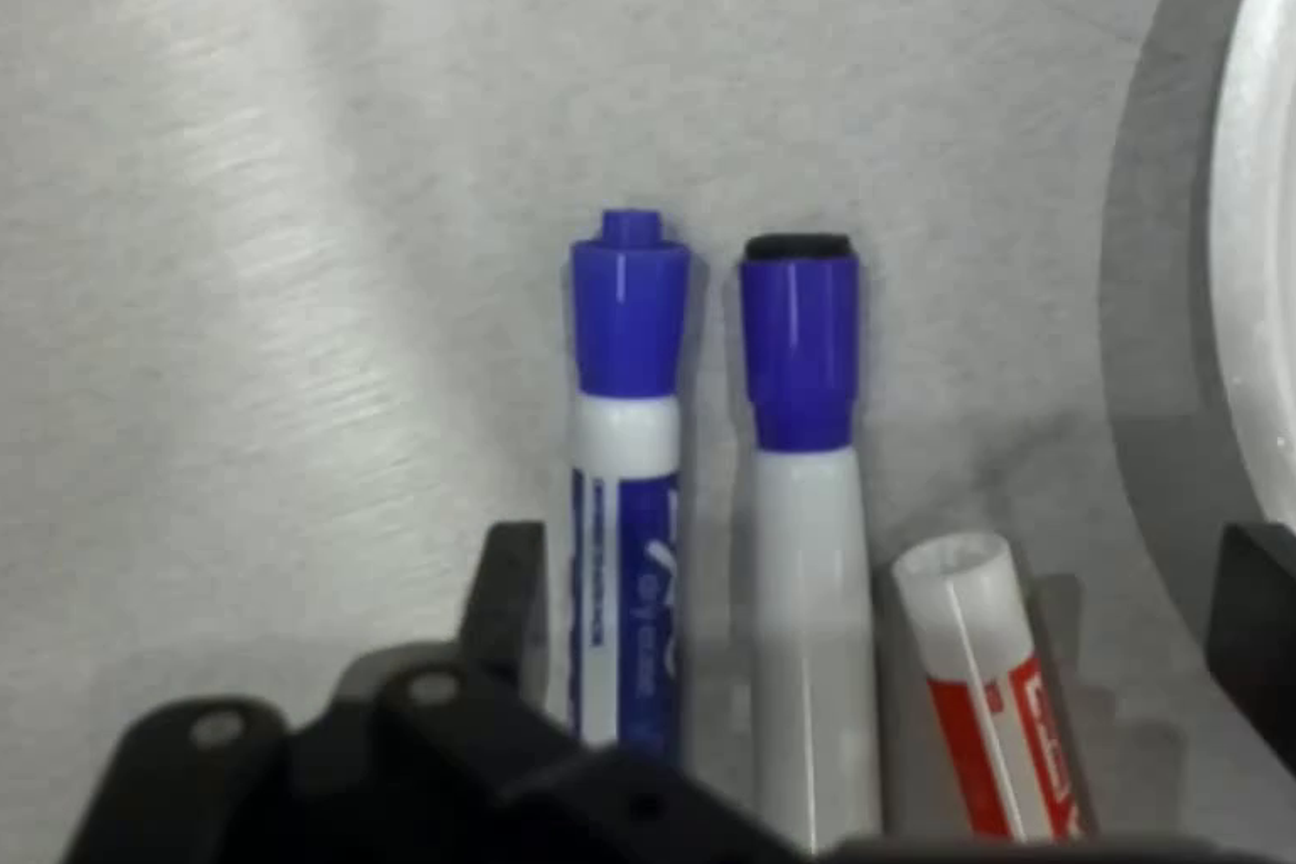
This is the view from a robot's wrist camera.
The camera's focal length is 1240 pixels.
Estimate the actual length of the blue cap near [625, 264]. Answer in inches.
1.1
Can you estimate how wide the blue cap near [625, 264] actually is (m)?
0.017
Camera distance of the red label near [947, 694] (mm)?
197
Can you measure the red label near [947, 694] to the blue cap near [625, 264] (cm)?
8.5
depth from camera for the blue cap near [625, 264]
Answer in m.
0.183
